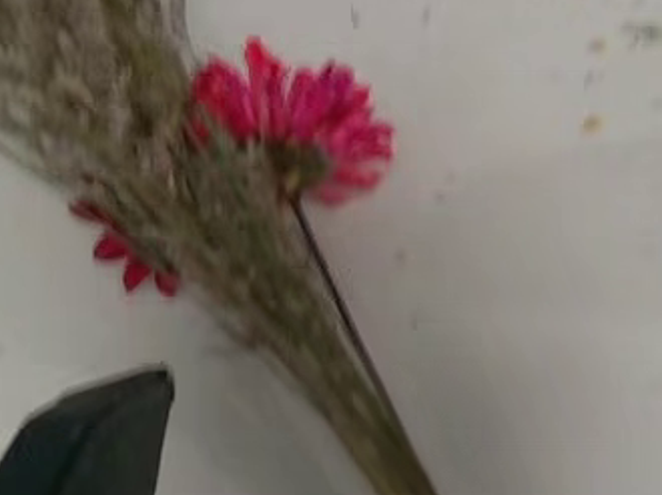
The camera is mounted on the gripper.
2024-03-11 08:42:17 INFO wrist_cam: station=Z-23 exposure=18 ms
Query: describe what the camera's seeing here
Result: A blurry close-up of a bundle of dried-looking grassy stems with a bright pink flower and a red one, lying on a whitish surface with a few specks on it.
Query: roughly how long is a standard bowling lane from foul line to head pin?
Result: 60 feet, about 18.3 m
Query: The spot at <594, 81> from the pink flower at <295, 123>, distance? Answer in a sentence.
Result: The distance is about 4.0 in.
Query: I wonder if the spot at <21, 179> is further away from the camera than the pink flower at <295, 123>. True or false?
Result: true
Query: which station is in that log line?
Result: Z-23
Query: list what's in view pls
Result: Grassy dried stems, a pink flower, a red flower, a marked white surface and a dark gripper tip.
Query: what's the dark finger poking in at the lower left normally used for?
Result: gripping and picking things up
